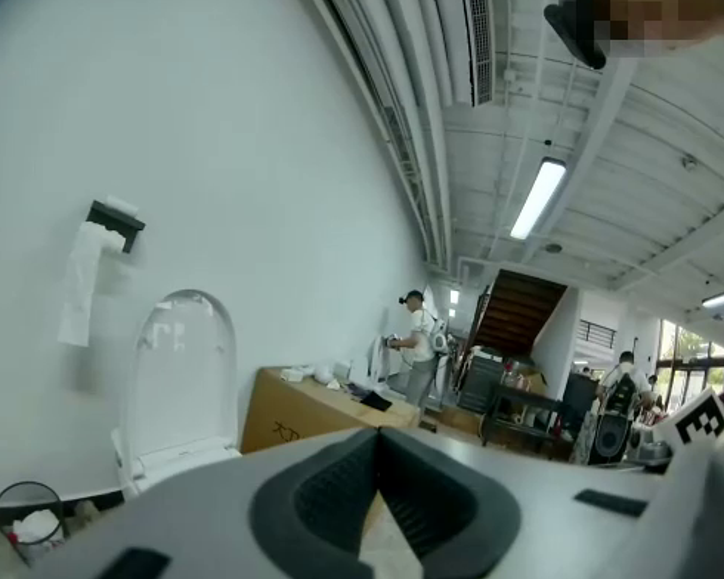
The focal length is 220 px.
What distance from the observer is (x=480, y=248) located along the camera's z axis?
3281 millimetres

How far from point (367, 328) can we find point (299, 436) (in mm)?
1483

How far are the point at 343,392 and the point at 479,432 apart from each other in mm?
2646

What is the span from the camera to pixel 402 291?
310.3 cm

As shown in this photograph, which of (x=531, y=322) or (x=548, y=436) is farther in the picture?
(x=531, y=322)

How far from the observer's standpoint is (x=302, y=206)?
1.181 metres

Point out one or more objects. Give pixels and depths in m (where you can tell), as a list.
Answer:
- paper holder [110,225]
- wall [288,276]: 1.194 m

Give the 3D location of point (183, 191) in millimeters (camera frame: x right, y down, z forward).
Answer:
(-612, -357, 647)

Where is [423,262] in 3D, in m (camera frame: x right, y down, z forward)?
(1.043, -0.482, 3.757)

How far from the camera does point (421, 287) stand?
4.074 metres

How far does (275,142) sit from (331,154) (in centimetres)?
44.0

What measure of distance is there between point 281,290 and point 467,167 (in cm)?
214.1

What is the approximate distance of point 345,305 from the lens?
1.785m

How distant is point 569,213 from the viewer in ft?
6.104

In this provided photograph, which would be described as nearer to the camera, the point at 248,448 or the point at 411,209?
the point at 248,448

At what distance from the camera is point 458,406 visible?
284.0cm

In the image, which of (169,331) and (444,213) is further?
(444,213)

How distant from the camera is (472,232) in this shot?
3114 mm
